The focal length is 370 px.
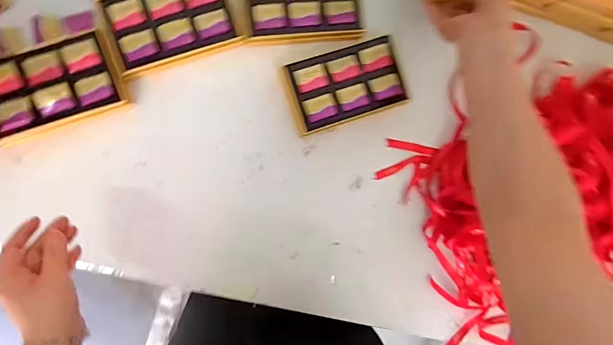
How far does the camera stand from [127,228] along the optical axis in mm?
517

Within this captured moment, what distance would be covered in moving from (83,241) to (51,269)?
0.567 feet

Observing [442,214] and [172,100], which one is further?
[442,214]

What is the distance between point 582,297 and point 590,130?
41.0cm

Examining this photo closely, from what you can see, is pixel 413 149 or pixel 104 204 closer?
pixel 104 204

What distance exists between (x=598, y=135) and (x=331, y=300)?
463 mm

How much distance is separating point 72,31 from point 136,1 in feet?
0.330

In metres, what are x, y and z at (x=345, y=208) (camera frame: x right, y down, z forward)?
(0.057, 0.053, 0.560)

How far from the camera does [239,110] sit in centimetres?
52.4

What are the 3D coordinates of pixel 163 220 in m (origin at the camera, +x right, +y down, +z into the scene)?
(-0.204, 0.068, 0.524)

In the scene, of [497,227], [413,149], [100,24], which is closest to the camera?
[497,227]

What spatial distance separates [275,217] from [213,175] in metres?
0.110

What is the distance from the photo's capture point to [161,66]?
482 mm

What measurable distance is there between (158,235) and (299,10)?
37.3 centimetres

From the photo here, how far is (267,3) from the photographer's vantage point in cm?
50.1

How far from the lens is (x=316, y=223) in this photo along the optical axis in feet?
1.815

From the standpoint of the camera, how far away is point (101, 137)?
493 millimetres

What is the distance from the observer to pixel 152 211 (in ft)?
1.708

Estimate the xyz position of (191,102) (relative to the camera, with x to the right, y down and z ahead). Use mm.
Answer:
(-158, -97, 506)

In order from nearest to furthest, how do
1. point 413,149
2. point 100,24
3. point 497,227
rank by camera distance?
point 497,227 < point 100,24 < point 413,149

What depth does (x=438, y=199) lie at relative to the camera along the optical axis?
0.575 meters

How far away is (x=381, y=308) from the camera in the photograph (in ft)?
1.859

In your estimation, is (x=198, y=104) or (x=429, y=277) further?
(x=429, y=277)
